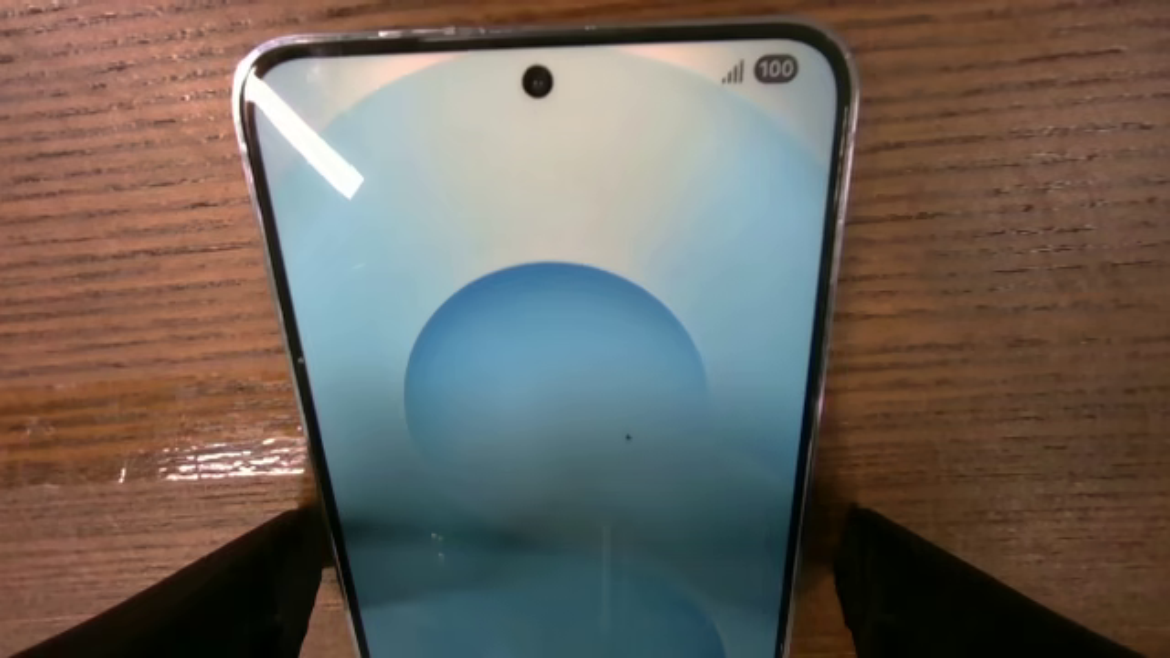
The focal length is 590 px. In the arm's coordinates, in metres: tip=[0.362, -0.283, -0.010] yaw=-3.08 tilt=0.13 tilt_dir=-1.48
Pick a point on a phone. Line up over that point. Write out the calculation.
Phone: pixel (551, 194)
Spot straight below the gripper: (580, 539)
Gap right in the image ≈ -0.005 m
Gap up in the image ≈ 0.054 m
Image right, in the arm's axes = (cos(yaw), sin(yaw)) = (cos(-3.08), sin(-3.08)) = (-0.998, -0.062)
Image up, in the arm's axes = (-sin(yaw), cos(yaw)) = (0.062, -0.998)
Move = gap right × image right + gap up × image up = -0.005 × (-0.998, -0.062) + 0.054 × (0.062, -0.998) = (0.008, -0.054) m
New position = tip + move = (0.362, -0.283) + (0.008, -0.054) = (0.370, -0.337) m
Distance to move = √(0.008² + (-0.054)²) = 0.055 m
Lined up before the move (within 0.02 m)? 0.055 ≥ 0.02, so no
